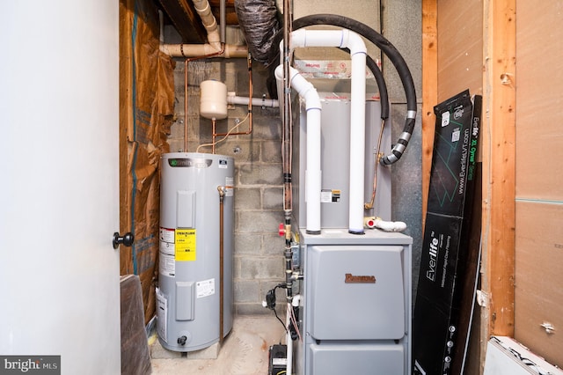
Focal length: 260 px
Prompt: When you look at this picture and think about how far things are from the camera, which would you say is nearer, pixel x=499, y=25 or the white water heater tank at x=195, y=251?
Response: pixel x=499, y=25

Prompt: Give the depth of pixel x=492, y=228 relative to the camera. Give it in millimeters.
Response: 1168 millimeters

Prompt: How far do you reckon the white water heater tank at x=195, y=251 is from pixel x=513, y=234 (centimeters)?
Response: 158.6 centimeters

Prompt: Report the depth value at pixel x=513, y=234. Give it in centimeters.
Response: 115.4 centimeters

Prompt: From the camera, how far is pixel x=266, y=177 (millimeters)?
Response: 1967 millimeters

